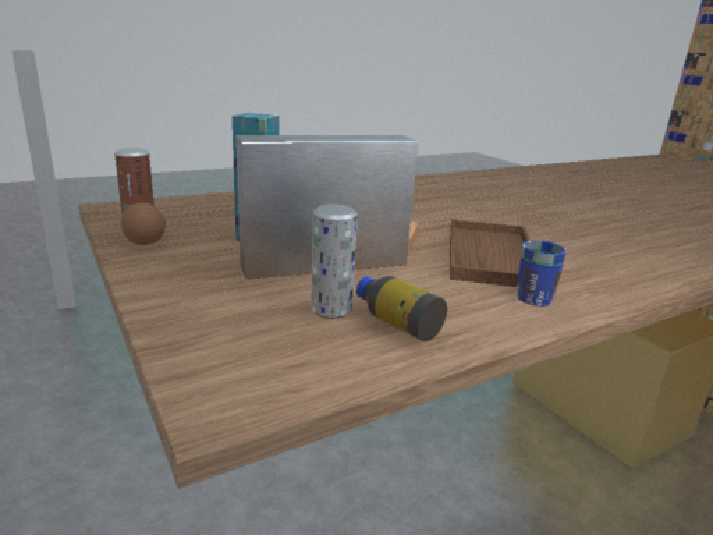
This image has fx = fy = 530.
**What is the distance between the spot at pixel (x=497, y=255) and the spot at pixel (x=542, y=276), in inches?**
Approximately 7.1 inches.

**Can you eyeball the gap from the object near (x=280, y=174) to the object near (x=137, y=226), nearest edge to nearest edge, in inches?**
Approximately 5.7 inches.

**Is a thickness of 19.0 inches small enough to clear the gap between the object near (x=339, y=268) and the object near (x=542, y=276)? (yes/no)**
No.

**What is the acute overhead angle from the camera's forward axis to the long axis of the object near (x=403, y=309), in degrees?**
Approximately 46 degrees.

